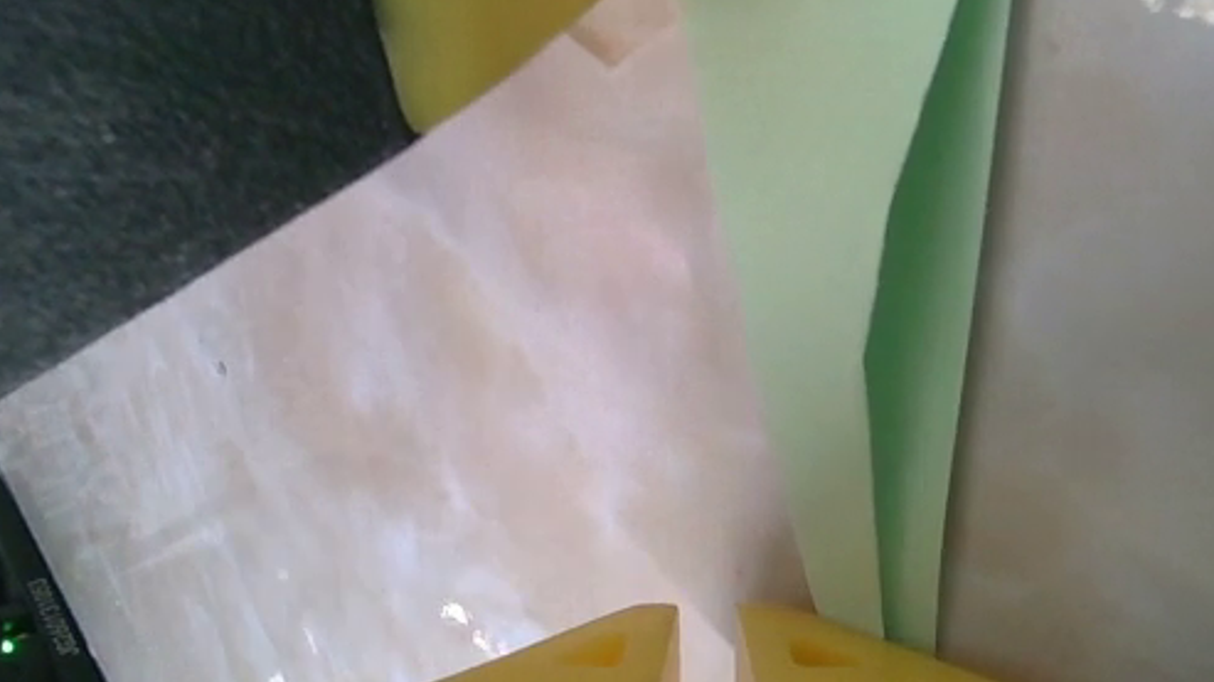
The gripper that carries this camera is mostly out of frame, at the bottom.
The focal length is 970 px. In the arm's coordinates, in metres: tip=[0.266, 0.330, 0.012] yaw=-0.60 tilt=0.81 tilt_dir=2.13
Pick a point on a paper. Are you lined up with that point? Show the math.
Paper: at (855, 176)
Going straight down, the gripper lands at: (732, 639)
Offset right in the image ≈ 0.015 m
Offset up in the image ≈ 0.045 m
Image right, in the arm's axes = (cos(yaw), sin(yaw)) = (cos(-0.60), sin(-0.60)) = (0.825, -0.565)
Image up, in the arm's axes = (-sin(yaw), cos(yaw)) = (0.565, 0.825)
Move = offset right × image right + offset up × image up = 0.015 × (0.825, -0.565) + 0.045 × (0.565, 0.825) = (0.038, 0.029) m
Target = tip + move = (0.266, 0.330) + (0.038, 0.029) = (0.304, 0.359) m
Length of the move = √(0.038² + 0.029²) = 0.048 m
Lined up (within 0.02 m)? 0.048 ≥ 0.02, so no
